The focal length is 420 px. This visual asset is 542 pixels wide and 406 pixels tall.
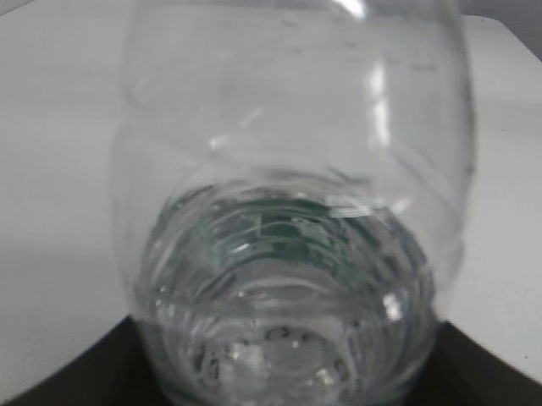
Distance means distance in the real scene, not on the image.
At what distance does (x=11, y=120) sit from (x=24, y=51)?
12.5cm

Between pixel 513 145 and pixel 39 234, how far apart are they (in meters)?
0.30

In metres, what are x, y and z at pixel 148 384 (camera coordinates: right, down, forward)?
(-0.026, 0.042, 0.090)

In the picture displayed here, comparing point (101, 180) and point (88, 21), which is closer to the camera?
point (101, 180)

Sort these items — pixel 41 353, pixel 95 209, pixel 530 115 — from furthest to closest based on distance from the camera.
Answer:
pixel 530 115 → pixel 95 209 → pixel 41 353

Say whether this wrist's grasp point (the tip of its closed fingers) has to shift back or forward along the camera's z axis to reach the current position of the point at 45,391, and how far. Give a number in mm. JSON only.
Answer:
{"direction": "back", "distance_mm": 50}

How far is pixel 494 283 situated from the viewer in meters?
0.20

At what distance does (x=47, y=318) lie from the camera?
16.8 centimetres

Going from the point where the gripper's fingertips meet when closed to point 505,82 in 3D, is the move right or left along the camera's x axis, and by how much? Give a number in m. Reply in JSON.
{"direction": "right", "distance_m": 0.206}

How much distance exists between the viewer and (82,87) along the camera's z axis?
12.92 inches

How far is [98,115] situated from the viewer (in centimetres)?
29.8

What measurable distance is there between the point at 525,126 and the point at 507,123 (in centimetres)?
1.2

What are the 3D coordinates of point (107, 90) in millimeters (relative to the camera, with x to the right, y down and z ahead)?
(-128, -77, 328)

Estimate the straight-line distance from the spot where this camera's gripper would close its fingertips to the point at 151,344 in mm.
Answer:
41

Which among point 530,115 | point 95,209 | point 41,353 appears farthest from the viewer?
point 530,115

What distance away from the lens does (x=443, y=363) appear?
7.8 centimetres

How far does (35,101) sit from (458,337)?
1.040 feet

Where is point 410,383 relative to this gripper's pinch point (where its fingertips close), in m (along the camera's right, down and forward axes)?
(0.028, 0.008, -0.026)

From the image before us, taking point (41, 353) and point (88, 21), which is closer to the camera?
point (41, 353)

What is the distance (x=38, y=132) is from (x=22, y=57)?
130 mm

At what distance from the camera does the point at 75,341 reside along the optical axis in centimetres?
16.2

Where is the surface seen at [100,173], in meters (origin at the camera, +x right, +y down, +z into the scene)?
(-0.101, -0.009, 0.248)

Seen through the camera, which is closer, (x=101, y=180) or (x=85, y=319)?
(x=85, y=319)

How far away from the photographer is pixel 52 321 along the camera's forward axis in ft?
0.55

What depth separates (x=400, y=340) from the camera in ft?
0.32

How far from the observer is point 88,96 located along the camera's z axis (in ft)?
1.04

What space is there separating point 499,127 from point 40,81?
0.35 metres
